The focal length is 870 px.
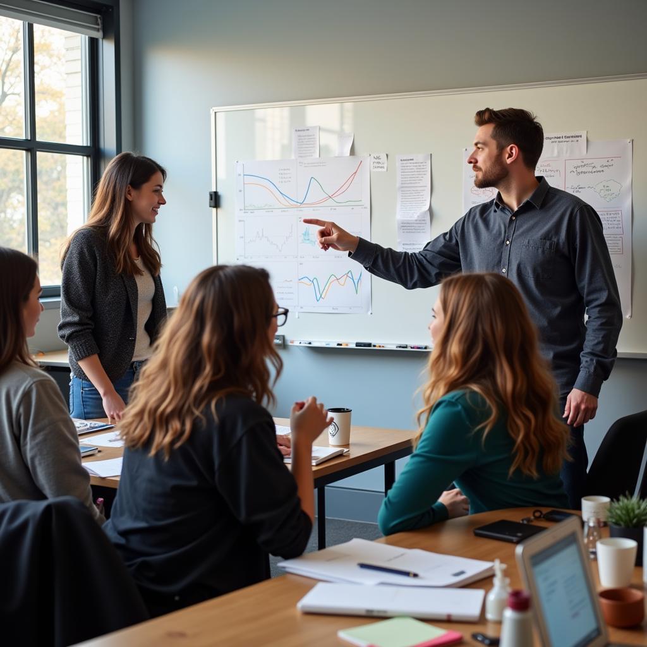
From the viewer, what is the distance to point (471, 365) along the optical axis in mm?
1856

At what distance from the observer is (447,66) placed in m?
4.04

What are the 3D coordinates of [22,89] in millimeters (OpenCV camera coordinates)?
(-1597, -1242, 4602)

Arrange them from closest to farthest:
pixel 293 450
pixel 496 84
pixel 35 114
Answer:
pixel 293 450, pixel 496 84, pixel 35 114

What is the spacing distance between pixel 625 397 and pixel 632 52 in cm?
146

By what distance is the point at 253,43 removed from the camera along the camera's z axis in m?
4.52

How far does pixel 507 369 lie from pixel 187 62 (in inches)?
136

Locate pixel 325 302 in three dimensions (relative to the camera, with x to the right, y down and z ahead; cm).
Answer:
(1, -10, 436)

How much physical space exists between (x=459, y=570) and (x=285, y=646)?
40cm

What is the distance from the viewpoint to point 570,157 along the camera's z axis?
3.74m

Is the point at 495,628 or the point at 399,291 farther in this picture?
the point at 399,291

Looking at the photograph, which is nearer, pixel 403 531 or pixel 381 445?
pixel 403 531

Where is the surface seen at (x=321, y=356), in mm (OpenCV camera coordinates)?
(-8, 169, 4418)

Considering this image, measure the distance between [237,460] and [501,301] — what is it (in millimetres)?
680

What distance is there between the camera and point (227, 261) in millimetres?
4512

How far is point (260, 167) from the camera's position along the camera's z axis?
449cm

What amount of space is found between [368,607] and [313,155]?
10.7 feet

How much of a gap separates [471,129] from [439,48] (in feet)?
1.41

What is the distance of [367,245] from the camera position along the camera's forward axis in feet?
10.9

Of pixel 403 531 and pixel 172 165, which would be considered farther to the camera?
pixel 172 165

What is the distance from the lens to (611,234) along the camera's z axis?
368cm

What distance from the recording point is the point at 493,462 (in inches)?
72.8

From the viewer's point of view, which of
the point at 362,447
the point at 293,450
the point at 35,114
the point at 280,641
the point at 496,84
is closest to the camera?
the point at 280,641
